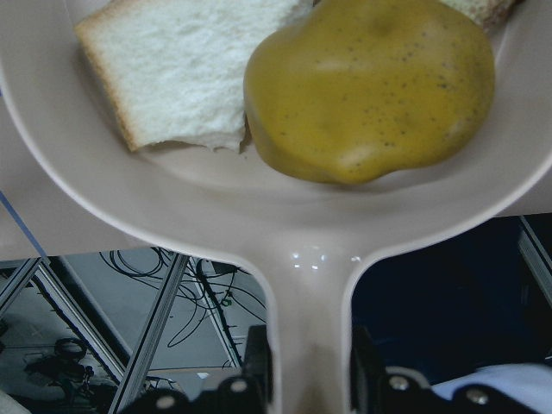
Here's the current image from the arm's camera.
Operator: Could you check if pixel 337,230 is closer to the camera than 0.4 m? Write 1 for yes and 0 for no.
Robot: 1
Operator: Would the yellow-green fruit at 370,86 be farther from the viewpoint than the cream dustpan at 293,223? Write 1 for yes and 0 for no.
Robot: 0
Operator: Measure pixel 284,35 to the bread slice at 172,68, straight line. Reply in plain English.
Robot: 0.057 m
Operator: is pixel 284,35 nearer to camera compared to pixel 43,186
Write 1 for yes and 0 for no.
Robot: 1
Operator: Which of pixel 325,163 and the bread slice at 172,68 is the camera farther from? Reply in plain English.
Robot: Probably the bread slice at 172,68.
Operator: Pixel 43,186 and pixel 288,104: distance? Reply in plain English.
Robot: Roughly 0.433 m in a straight line.
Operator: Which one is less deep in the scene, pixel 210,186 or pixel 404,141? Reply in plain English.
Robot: Pixel 404,141 is closer.
